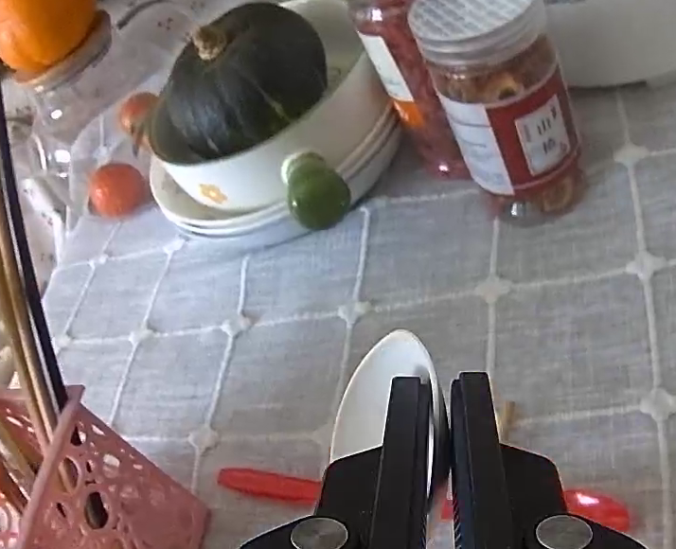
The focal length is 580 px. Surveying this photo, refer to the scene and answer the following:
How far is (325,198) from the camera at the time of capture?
1.084 ft

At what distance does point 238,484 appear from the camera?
0.319m

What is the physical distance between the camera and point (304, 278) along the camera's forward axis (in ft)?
1.270

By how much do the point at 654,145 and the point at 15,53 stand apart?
405mm

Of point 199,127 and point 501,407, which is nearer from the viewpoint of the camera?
point 501,407

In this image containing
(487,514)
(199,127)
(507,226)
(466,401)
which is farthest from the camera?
(199,127)

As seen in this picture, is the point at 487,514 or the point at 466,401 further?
the point at 466,401

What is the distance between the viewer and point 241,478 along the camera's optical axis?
32.0 centimetres

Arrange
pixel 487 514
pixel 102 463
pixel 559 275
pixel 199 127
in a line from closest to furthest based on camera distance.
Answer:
pixel 487 514 < pixel 102 463 < pixel 559 275 < pixel 199 127

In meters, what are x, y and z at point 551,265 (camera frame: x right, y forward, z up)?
(0.102, 0.321, 0.003)

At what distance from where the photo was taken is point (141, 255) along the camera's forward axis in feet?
1.542

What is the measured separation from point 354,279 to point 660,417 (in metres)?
0.178

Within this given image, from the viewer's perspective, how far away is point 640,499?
0.234 meters

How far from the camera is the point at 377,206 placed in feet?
1.301

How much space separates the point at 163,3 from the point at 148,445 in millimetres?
354

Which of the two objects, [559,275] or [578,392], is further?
[559,275]

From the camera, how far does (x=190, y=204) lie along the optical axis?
410 mm

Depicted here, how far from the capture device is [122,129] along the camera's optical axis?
538mm

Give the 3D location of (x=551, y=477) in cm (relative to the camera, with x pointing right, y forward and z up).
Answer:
(3.0, 9.3, -3.0)

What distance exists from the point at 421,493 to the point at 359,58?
311 mm

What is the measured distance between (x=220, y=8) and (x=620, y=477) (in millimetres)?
528

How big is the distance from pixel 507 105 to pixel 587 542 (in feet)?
0.786

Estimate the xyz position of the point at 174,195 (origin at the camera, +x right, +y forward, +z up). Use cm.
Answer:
(-10.2, 42.0, 4.7)
